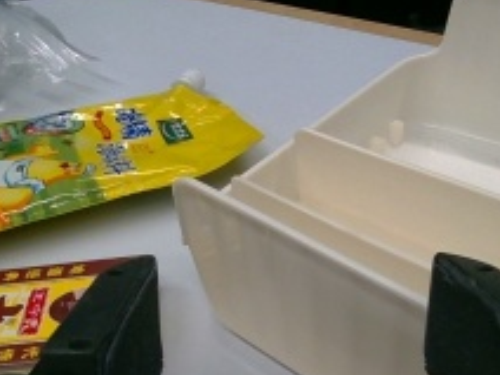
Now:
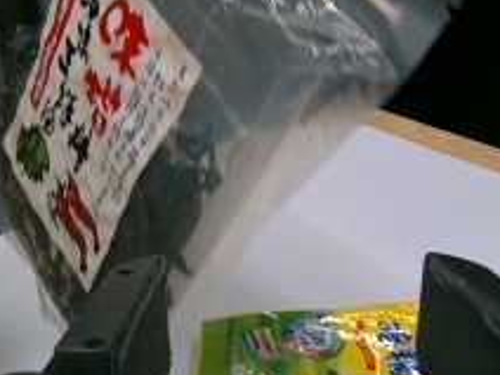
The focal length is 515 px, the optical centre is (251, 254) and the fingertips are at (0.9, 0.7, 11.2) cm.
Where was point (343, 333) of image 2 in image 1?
[83, 119]
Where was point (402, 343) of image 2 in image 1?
[135, 118]
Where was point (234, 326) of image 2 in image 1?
out of view
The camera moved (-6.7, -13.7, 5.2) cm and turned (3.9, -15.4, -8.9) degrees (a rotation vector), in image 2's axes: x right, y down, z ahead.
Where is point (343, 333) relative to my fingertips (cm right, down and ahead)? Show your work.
In image 1: (83, 119)
Lens distortion: small
Without the rotation = (83, 119) rotated by (-3.9, 15.4, 8.9) degrees = (247, 148)
Shift in y = 148 - 333 = -185 px
Pixels from centre = 148 - 254 = -106 px
Depth = (focal length · move down - pixels from centre · move ahead) / shift = (515 · (-13.7) - (-106) · 5.2) / (-185) = (-7055.5 - (-551.2)) / (-185) = -6504.3 / (-185) = 35.2 cm
Right of the camera = (x - centre x) · depth / focal length = (343 - 251) · 35.2 / 515 = 6.3 cm
Down from the camera = (y - centre y) · depth / focal length = (333 - 254) · 35.2 / 515 = 5.4 cm
From the fingertips = (right, down, depth) - fingertips = (6.3, 5.4, 35.2) - (0.9, 0.7, 11.2) = (5.4, 4.7, 24.0) cm
Between the fingers? no
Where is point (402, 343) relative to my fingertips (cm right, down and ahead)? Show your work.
In image 1: (135, 118)
Lens distortion: small
Without the rotation = (135, 118) rotated by (-3.9, 15.4, 8.9) degrees = (294, 152)
Shift in y = 152 - 343 = -191 px
Pixels from centre = 152 - 254 = -102 px
Depth = (focal length · move down - pixels from centre · move ahead) / shift = (515 · (-13.7) - (-102) · 5.2) / (-191) = (-7055.5 - (-530.4)) / (-191) = -6525.1 / (-191) = 34.2 cm
Right of the camera = (x - centre x) · depth / focal length = (402 - 251) · 34.2 / 515 = 10.0 cm
Down from the camera = (y - centre y) · depth / focal length = (343 - 254) · 34.2 / 515 = 5.9 cm
From the fingertips = (right, down, depth) - fingertips = (10.0, 5.9, 34.2) - (0.9, 0.7, 11.2) = (9.1, 5.2, 23.0) cm
Between the fingers? no
